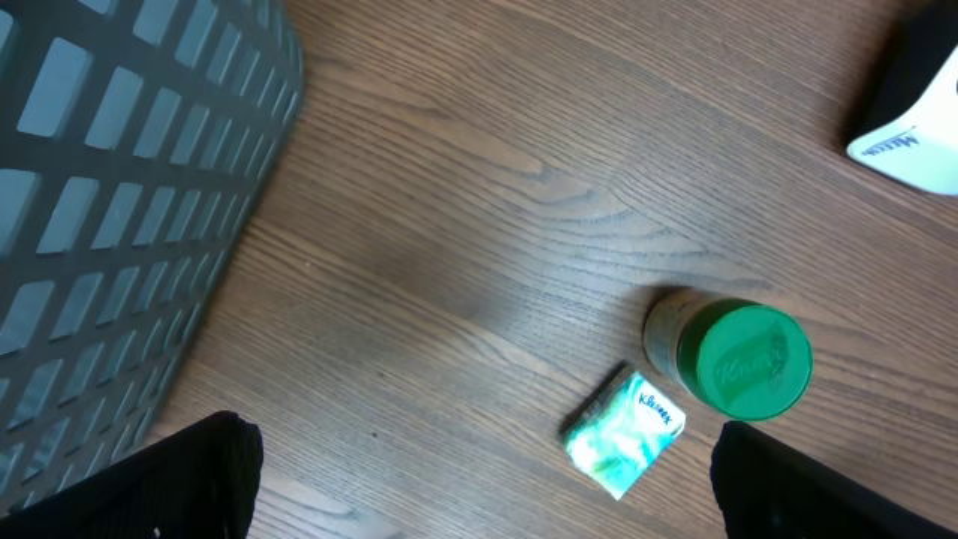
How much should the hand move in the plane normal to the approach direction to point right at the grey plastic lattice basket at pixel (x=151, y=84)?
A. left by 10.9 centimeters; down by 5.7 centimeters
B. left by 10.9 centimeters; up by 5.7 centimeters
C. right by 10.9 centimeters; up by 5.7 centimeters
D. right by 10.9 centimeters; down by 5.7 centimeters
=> B
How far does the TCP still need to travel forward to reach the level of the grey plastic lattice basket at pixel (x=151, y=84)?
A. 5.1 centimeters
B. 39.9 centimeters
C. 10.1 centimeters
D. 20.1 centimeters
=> C
